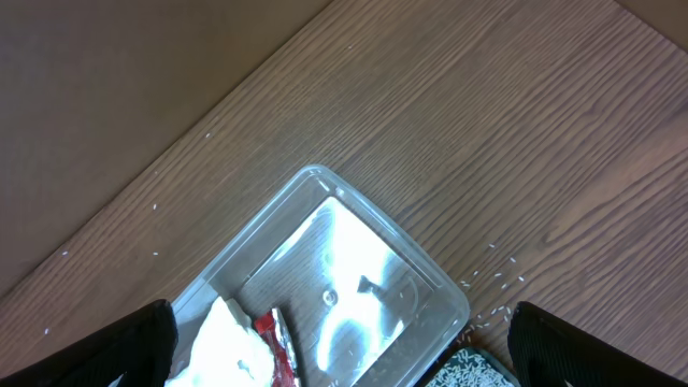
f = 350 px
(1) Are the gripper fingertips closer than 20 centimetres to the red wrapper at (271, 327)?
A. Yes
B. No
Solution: B
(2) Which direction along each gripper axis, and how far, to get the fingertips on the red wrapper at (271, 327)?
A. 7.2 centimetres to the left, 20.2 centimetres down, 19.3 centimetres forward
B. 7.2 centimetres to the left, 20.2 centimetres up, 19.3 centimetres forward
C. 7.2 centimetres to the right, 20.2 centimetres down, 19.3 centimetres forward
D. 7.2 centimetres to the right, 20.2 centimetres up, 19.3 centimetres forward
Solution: A
